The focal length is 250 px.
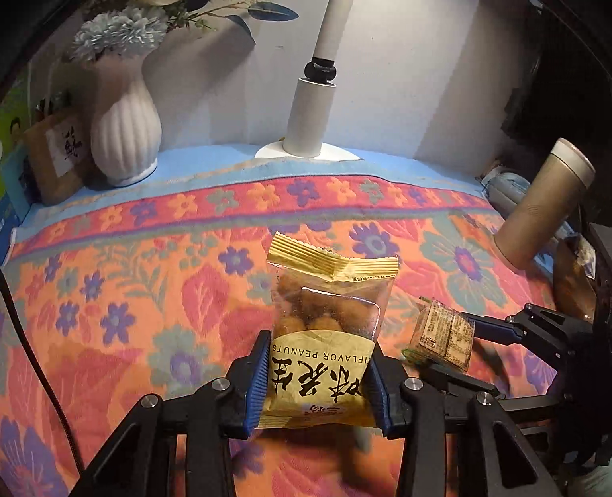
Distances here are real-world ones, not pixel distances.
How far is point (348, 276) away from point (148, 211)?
0.624 feet

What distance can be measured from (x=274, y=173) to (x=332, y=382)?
200mm

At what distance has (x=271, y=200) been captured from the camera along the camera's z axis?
0.730 feet

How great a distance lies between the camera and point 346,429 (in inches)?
4.28

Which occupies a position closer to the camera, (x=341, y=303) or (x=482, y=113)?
(x=341, y=303)

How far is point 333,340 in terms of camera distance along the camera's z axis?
9.2 cm

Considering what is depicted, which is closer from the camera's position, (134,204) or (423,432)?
(423,432)

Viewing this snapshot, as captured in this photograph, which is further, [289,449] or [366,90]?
[366,90]

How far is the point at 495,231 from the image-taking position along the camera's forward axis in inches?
11.99

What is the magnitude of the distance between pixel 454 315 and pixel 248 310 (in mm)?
147

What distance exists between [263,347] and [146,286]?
0.108 metres

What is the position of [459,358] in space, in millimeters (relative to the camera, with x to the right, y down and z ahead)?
(104, 71, 128)

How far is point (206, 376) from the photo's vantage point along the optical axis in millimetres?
117

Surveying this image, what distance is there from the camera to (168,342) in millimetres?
125

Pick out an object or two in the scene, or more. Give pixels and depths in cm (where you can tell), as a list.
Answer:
- brown paper bag (55,156)
- biscuit pack (444,337): 13.9 cm
- flowered cloth (151,295): 14.3 cm
- tan cylindrical flask (546,204)
- white ribbed vase (123,132): 18.6 cm

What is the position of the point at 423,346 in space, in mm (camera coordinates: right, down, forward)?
(75, 61, 134)

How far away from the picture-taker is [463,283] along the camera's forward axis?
0.209 meters

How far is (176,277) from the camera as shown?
0.157 metres
